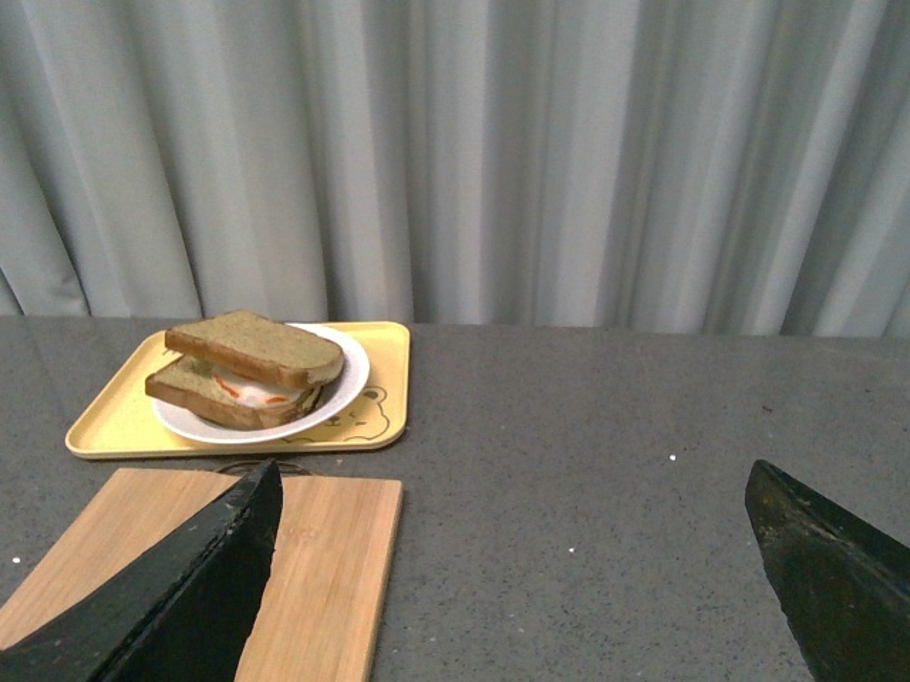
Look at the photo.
(1) How far is the plate at pixel (x=339, y=394) displaced sideways from the gripper fingers? [meters] Format: JSON Positive means right.
Solution: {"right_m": -0.12}
(2) How far ahead of the fingertips is the plate at pixel (x=339, y=394), measured along the gripper's pointing direction? [meters] Format: JSON
Solution: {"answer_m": 0.36}
